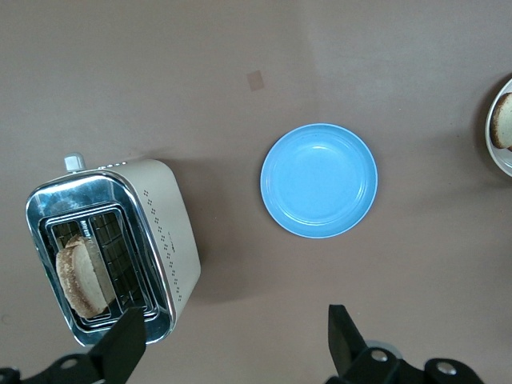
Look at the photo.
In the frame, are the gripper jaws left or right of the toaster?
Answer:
right
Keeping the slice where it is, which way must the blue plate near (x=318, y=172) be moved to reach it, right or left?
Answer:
left
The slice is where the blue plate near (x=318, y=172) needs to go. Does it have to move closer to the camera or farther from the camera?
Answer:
closer
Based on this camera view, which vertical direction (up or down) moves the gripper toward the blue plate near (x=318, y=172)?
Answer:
up
